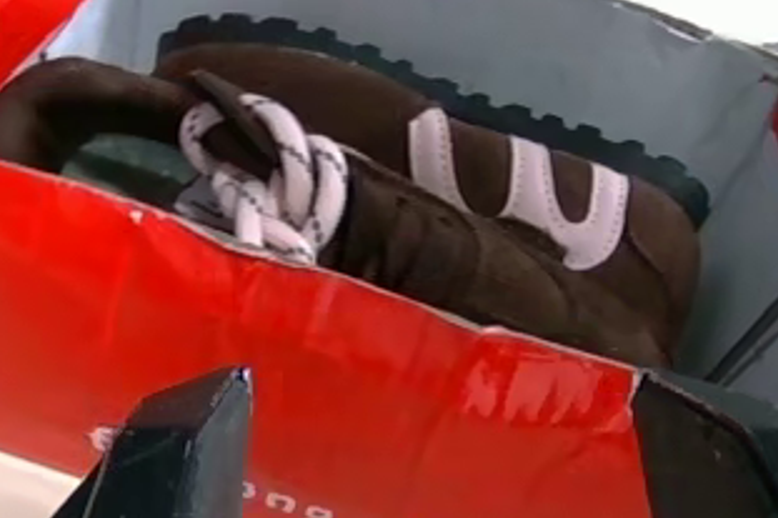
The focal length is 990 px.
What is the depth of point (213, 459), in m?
0.08
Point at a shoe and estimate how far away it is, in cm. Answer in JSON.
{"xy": [293, 191], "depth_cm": 19.3}
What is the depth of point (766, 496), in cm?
7.2
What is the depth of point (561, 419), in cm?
17.1
